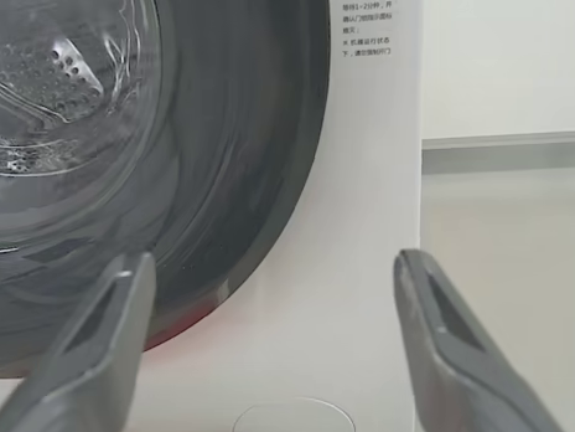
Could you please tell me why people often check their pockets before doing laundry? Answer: They check so that tissues, coins or other items don't get washed and cause a mess or damage.
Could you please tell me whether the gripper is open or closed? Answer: The gripper is open, with its two fingers well apart.
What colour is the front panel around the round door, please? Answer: White.
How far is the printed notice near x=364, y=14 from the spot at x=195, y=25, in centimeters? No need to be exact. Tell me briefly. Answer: Just about 10 cm.
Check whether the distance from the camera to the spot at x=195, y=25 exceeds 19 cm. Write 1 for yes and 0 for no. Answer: 1
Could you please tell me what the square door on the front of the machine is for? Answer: The door is actually round, not square; it closes the drum.
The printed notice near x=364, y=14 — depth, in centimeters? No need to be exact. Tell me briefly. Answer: About 38 cm from the camera.
